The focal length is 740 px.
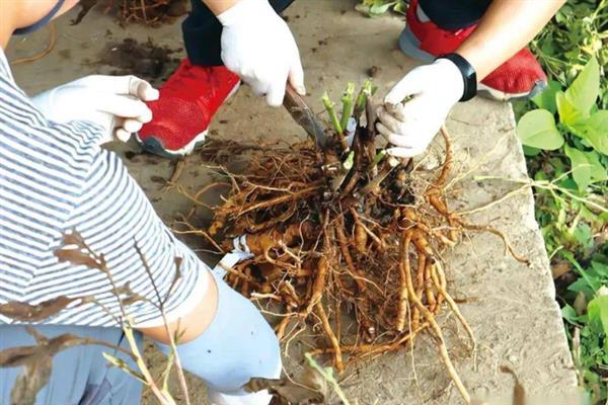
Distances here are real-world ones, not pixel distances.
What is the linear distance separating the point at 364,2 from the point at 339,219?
714 millimetres

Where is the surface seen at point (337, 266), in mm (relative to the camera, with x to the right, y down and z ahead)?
(62, 117, 1337)

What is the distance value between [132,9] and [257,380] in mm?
1356

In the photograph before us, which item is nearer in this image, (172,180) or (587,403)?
(587,403)

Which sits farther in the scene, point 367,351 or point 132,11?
point 132,11

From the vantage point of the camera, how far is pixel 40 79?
5.57ft

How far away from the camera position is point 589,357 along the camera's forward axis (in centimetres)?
142

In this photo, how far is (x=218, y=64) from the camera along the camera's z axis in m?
1.58

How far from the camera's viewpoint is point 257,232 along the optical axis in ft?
4.53

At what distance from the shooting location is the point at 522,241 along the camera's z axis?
1.45 meters

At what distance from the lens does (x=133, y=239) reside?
0.78 m

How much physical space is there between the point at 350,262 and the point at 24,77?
0.91 m

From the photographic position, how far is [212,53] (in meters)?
1.55

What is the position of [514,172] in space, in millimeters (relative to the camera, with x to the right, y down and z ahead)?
(438, -62, 1537)

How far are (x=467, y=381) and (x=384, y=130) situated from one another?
46 cm

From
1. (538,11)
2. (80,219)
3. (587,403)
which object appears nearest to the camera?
(587,403)

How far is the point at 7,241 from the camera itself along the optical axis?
719mm

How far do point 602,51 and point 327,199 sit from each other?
94 cm

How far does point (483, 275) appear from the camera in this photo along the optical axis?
141cm

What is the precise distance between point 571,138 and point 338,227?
0.68 meters

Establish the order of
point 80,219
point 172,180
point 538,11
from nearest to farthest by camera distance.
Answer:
point 80,219
point 538,11
point 172,180

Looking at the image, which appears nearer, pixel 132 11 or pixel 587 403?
pixel 587 403

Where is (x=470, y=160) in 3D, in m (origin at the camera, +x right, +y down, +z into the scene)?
(0.35, -0.09, 1.56)
